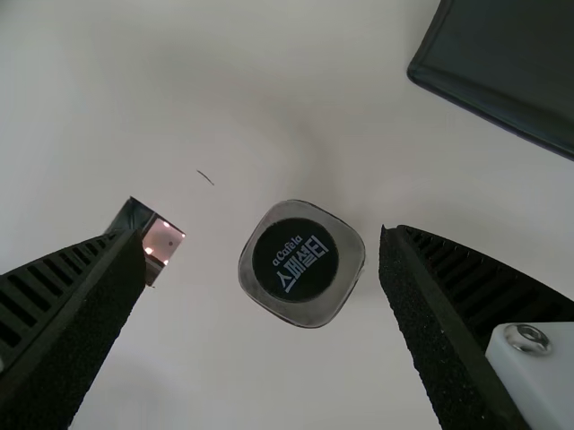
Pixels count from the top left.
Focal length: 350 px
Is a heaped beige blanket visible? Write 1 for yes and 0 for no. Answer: 0
Order the spot at pixel [335, 163] and the bottle by distance to the camera: which is closest? Answer: the bottle
Let me know whether the spot at pixel [535, 402] is farther from the camera than 8.7 centimetres. Write 1 for yes and 0 for no. Answer: 0
